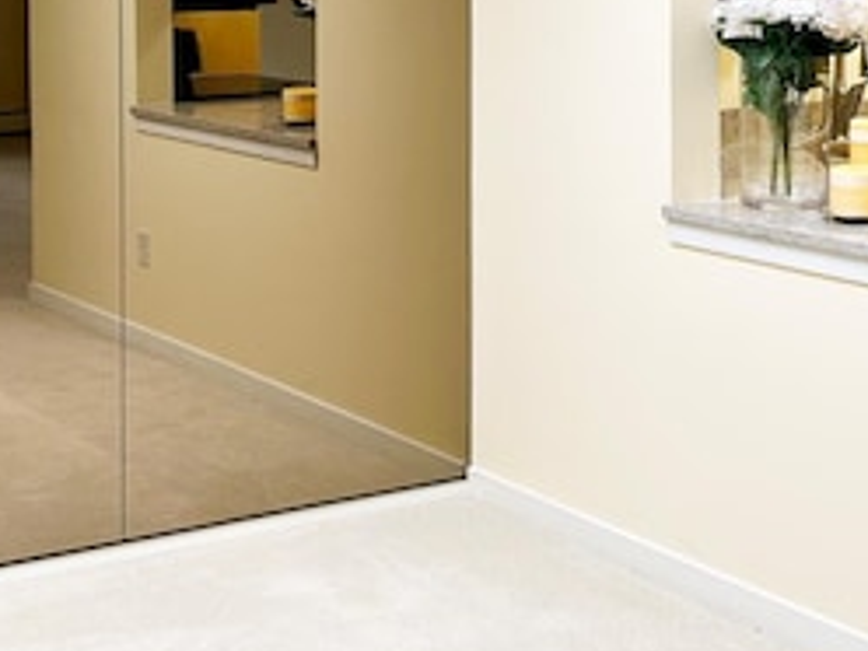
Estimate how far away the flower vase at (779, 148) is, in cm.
450.4
